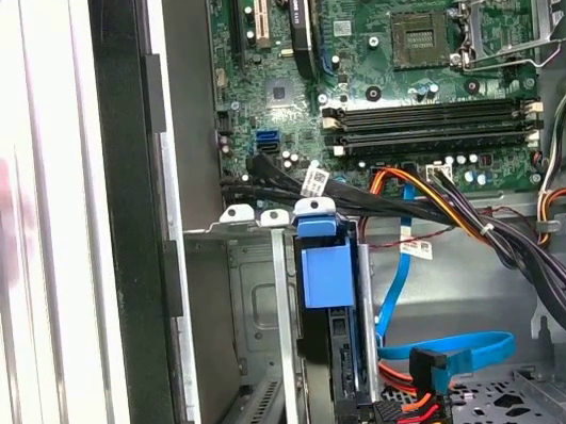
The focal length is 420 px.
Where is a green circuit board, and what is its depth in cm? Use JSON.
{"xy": [356, 27], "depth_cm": 32.3}
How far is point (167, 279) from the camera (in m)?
0.175
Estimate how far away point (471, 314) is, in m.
0.347
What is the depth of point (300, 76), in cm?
32.4
